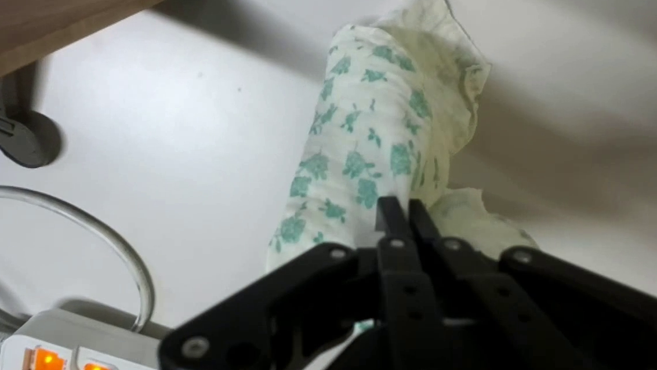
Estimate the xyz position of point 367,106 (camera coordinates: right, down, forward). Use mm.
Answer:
(17, -34, 186)

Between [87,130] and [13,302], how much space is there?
0.184 meters

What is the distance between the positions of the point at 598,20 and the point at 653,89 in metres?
0.062

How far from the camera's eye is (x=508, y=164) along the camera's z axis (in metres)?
0.316

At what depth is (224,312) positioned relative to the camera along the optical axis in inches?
3.76

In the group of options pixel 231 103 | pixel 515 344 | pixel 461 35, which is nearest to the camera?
pixel 515 344

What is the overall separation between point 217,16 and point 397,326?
27.5 centimetres

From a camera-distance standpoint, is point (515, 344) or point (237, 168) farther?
point (237, 168)

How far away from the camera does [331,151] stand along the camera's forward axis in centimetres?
17.8

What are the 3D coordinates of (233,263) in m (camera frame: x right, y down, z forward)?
(-0.079, 0.065, 0.355)

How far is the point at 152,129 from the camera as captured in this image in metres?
0.327

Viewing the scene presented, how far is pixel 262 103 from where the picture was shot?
315mm

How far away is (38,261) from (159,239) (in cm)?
11.3

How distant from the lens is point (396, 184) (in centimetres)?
16.6

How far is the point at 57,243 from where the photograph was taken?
1.186 ft

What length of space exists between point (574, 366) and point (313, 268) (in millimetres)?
62

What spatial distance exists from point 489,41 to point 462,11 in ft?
0.092

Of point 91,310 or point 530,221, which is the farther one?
point 91,310

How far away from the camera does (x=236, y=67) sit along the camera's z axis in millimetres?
308

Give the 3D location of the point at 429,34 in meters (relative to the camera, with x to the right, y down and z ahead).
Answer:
(0.066, -0.099, 0.280)

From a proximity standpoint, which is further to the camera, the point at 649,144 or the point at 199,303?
the point at 199,303

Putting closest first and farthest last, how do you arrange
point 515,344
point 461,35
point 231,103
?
point 515,344, point 461,35, point 231,103

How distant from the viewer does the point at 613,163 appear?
310 millimetres
